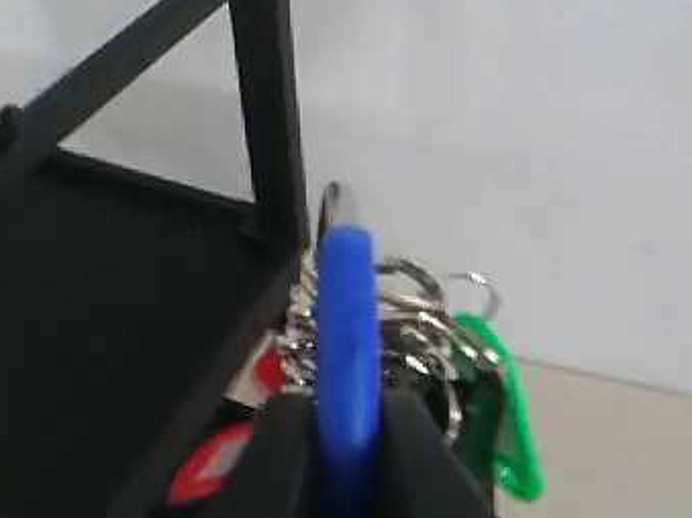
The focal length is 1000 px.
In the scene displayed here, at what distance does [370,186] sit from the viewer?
57.8 cm

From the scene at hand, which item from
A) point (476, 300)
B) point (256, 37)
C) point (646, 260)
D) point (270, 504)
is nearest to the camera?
point (270, 504)

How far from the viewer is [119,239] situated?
0.470 meters

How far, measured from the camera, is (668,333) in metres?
0.579

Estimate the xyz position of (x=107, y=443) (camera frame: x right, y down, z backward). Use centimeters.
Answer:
(-8.8, 6.8, -37.9)

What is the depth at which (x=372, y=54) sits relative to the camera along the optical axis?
513 mm

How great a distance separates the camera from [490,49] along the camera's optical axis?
19.18 inches

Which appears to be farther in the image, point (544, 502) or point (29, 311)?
point (544, 502)

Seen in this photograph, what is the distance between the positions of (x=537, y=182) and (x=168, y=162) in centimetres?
22.6

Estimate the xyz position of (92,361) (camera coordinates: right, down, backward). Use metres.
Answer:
(-0.102, 0.042, -0.412)

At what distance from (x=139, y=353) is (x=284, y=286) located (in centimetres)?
6.9

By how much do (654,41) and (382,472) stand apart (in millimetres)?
401

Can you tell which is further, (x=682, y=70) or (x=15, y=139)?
(x=682, y=70)

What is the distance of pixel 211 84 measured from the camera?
22.09 inches

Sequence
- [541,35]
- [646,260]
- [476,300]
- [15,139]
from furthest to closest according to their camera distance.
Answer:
[476,300] → [646,260] → [541,35] → [15,139]

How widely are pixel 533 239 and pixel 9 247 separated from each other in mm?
277

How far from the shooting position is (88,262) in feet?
1.506

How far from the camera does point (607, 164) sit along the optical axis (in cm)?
51.1

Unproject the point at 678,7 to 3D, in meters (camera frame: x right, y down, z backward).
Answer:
(0.147, -0.111, -0.439)

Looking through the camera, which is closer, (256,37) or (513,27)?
(256,37)

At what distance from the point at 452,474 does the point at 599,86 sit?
1.354ft

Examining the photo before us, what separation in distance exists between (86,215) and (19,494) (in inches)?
6.22

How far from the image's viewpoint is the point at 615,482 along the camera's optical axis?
1.851 feet
